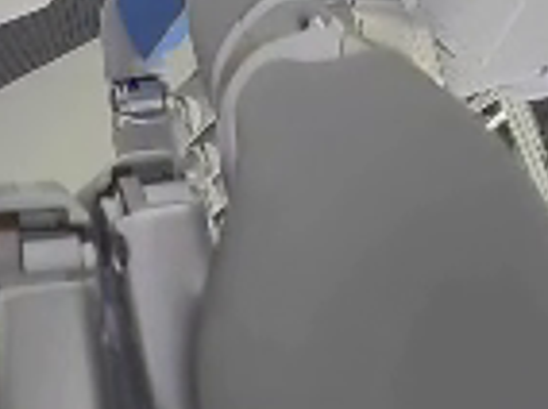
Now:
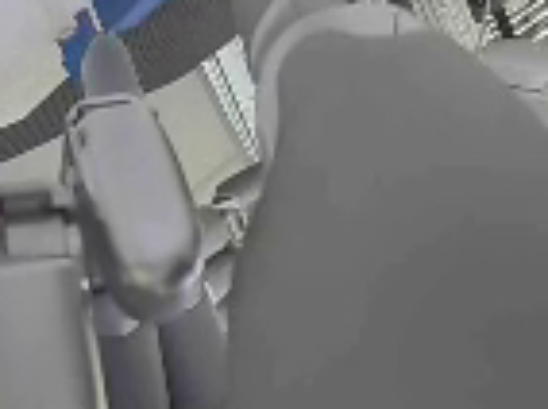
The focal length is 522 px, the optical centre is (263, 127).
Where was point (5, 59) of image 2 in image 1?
out of view
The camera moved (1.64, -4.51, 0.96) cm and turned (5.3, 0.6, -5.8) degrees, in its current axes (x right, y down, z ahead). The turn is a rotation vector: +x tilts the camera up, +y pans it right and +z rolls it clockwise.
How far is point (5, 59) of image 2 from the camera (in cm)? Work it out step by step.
Match in image 1: out of view, so can't triangulate
Depth by eye ≈ 20.5 cm
